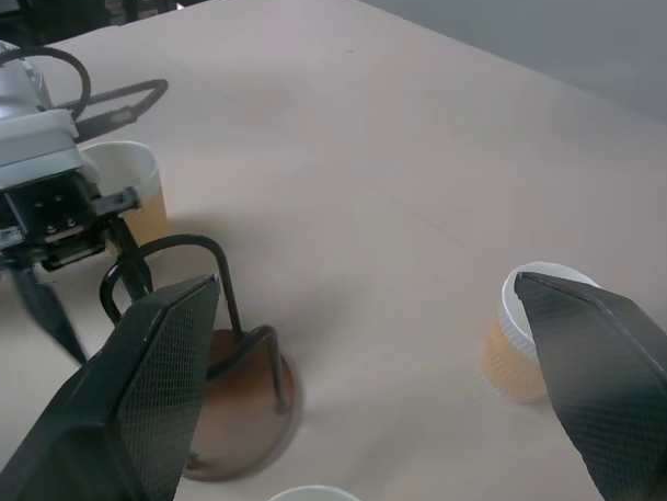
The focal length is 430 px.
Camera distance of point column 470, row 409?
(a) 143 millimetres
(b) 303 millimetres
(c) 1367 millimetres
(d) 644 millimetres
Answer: (b)
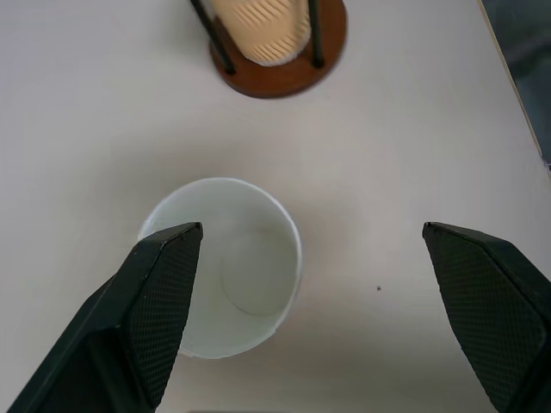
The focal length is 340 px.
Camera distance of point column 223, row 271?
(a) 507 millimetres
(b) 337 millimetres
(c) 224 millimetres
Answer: (c)
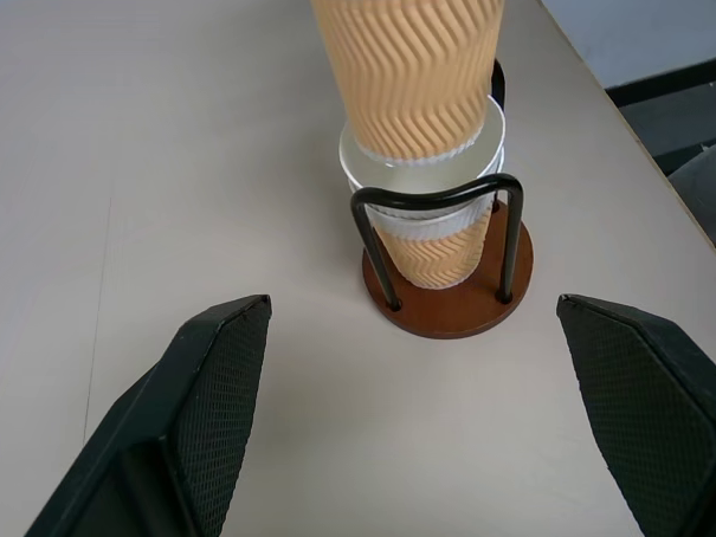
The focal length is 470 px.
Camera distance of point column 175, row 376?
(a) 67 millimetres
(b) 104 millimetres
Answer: (a)
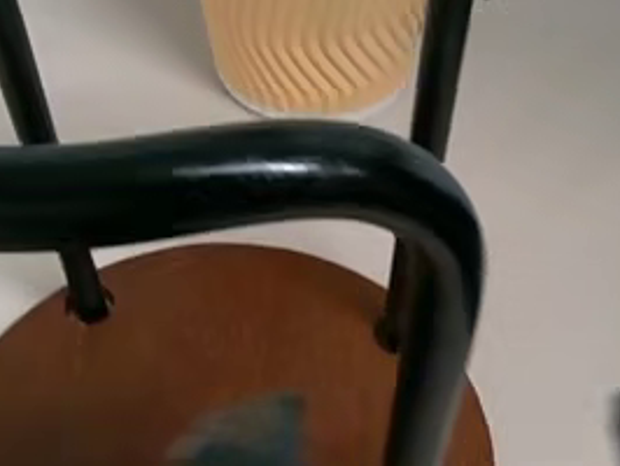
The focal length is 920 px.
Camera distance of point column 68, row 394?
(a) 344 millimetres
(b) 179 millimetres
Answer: (b)
